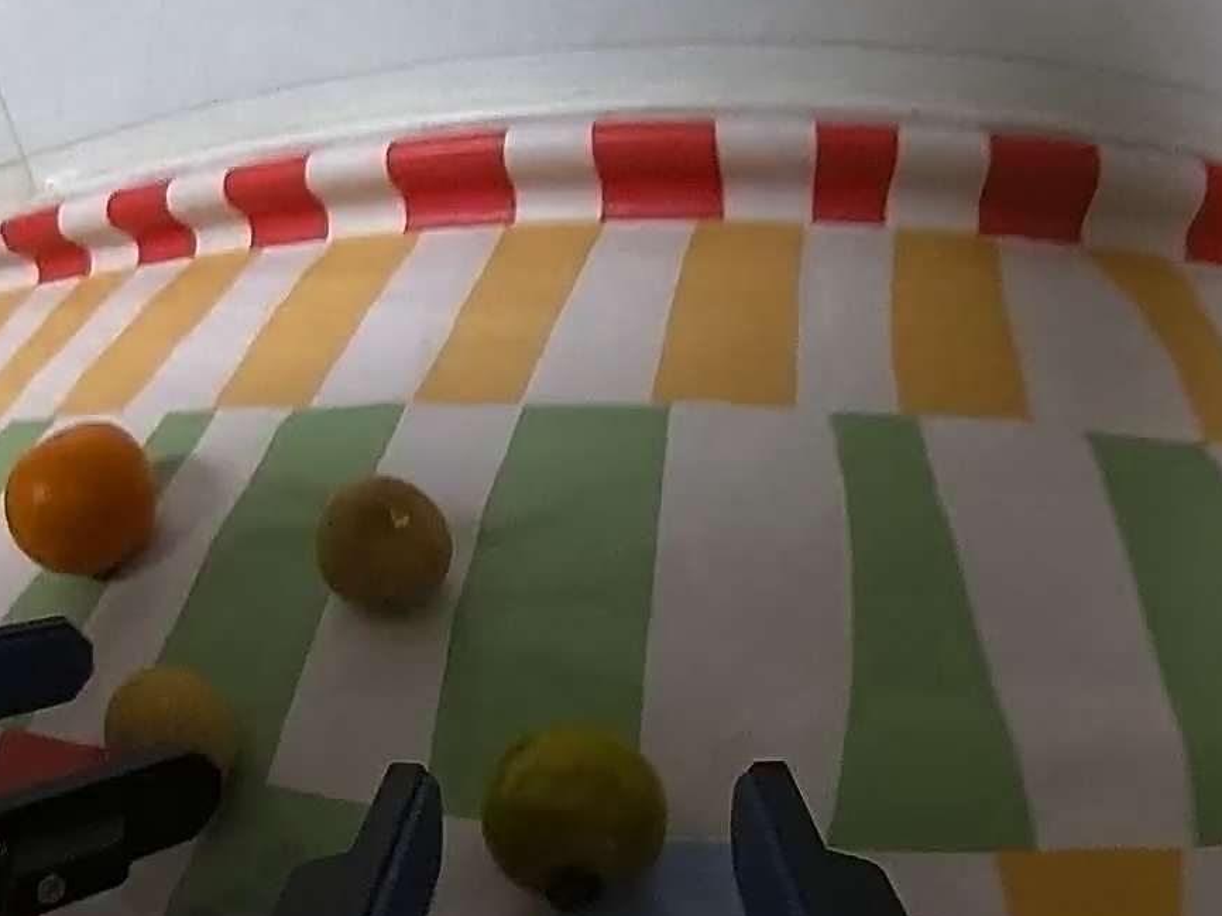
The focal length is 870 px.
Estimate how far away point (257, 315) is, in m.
0.283
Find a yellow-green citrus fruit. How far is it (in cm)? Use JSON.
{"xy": [573, 816], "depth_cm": 12.1}
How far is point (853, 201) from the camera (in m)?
0.274
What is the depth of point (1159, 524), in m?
0.172
